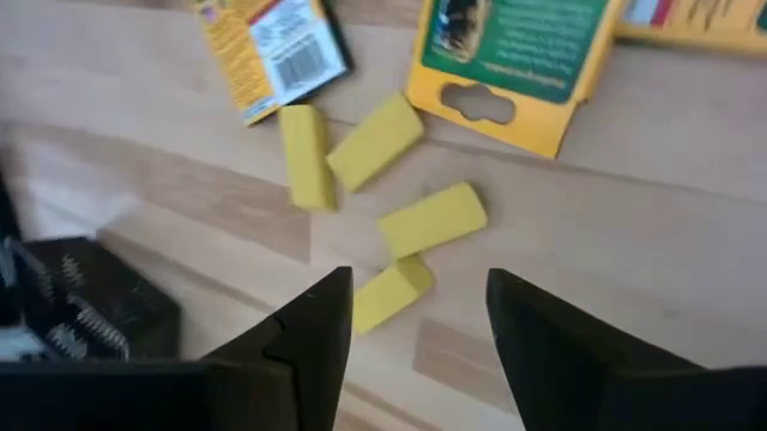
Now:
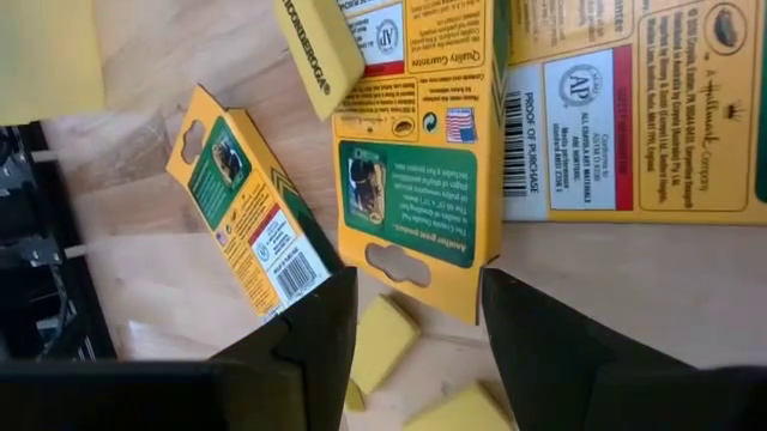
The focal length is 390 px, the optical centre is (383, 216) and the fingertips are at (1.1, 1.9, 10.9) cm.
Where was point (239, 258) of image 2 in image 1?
[228, 40]
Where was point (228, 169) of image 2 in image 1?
out of view
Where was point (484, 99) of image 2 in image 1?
out of view
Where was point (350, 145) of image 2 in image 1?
out of view
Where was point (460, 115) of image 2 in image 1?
out of view
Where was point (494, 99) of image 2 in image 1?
out of view
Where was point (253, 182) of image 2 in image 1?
out of view
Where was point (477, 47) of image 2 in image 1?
out of view
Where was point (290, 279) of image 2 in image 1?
[292, 68]
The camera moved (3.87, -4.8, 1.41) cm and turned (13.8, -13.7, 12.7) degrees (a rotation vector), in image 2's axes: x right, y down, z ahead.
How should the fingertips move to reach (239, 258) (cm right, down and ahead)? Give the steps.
In image 1: (228, 40)
Lens distortion: small
With the camera's turn undone = (228, 40) rotated by (-13.8, 13.7, -12.7) degrees = (314, 174)
Shift in y = 174 - 258 = -84 px
Pixels from centre = 174 - 216 = -42 px
Depth = (focal length * move down - pixels from centre * move ahead) / shift = (390 * (-4.8) - (-42) * 1.41) / (-84) = (-1872 - (-59.22)) / (-84) = -1812.78 / (-84) = 21.6 cm
Right of the camera = (x - centre x) * depth / focal length = (239 - 383) * 21.6 / 390 = -8.0 cm
Down from the camera = (y - centre y) * depth / focal length = (258 - 216) * 21.6 / 390 = 2.3 cm
Offset = (right, down, depth) - fingertips = (-8.0, 2.3, 21.6) - (1.1, 1.9, 10.9) = (-9.1, 0.4, 10.7) cm
If I closed now, would that point be between the fingertips? no
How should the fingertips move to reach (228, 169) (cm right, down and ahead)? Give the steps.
In image 1: out of view, so can't triangulate
Depth by eye: about 19.7 cm
Right of the camera = (x - centre x) * depth / focal length = (228 - 383) * 19.7 / 390 = -7.8 cm
Down from the camera = (y - centre y) * depth / focal length = (169 - 216) * 19.7 / 390 = -2.4 cm
Offset = (right, down, depth) - fingertips = (-7.8, -2.4, 19.7) - (1.1, 1.9, 10.9) = (-8.9, -4.3, 8.8) cm
If I closed now, would that point be between the fingertips? no
